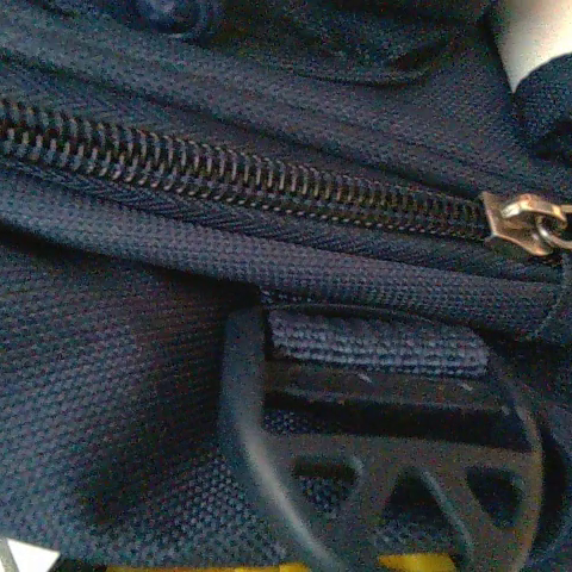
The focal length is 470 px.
The distance from the camera to the dark plastic buckle at 324,551 comes out to 6 cm.
